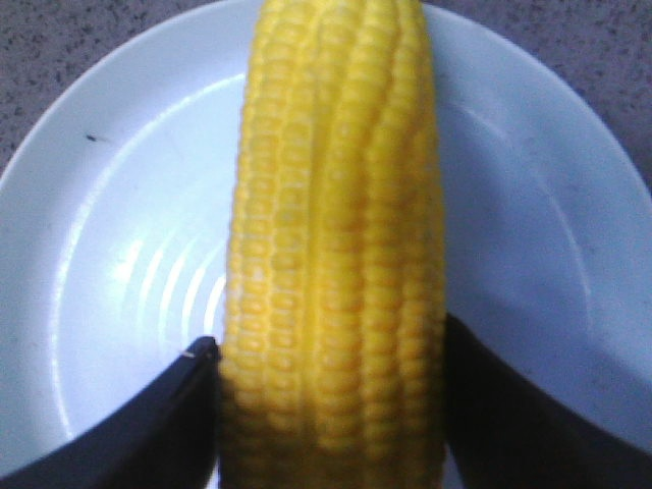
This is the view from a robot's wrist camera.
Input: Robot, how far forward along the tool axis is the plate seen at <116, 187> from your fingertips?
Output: About 4.7 centimetres.
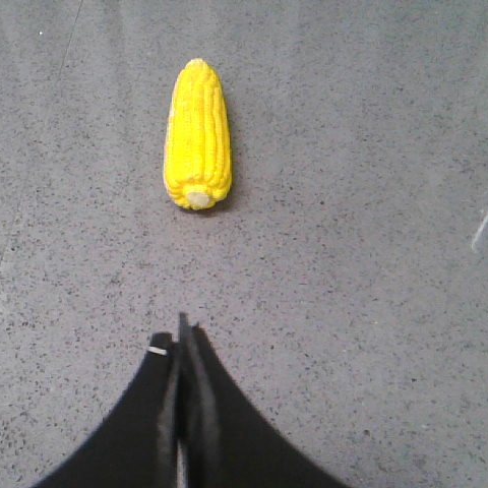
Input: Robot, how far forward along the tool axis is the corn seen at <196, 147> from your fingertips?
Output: About 26.7 centimetres.
